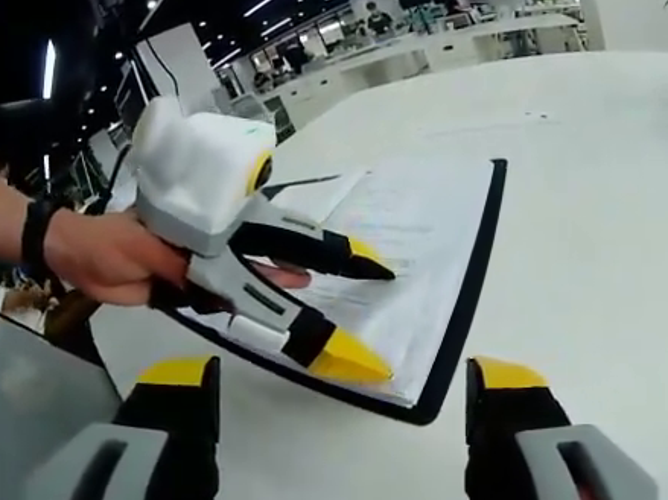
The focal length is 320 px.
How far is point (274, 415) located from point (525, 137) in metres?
0.44

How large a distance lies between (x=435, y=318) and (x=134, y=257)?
200 mm

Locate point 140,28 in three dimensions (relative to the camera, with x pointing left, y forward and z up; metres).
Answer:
(2.735, 3.074, 3.026)

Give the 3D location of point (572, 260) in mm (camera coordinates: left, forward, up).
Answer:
(-183, 198, -12)

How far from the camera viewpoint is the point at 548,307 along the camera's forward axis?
0.601ft

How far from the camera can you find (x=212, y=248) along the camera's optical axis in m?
0.16

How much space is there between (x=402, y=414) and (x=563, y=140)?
1.247 feet

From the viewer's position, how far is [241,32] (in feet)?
14.74

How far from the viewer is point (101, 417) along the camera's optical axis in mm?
268

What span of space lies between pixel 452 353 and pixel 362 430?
0.08 metres

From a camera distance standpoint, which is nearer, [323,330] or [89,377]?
[323,330]

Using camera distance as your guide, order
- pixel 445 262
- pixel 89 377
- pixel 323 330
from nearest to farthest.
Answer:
1. pixel 323 330
2. pixel 445 262
3. pixel 89 377

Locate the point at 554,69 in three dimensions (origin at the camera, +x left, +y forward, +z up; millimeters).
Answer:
(-545, 556, 431)

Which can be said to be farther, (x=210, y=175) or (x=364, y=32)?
(x=364, y=32)

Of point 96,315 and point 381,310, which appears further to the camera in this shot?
point 96,315

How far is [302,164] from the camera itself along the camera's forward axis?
2.126ft

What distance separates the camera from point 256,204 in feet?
0.75

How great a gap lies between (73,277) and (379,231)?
0.911 feet

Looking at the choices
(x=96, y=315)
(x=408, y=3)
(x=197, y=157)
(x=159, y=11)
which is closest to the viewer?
(x=197, y=157)

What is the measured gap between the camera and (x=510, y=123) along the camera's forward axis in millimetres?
417

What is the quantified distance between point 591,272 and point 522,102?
0.43m

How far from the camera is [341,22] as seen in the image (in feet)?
15.34

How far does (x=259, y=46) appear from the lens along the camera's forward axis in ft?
15.37
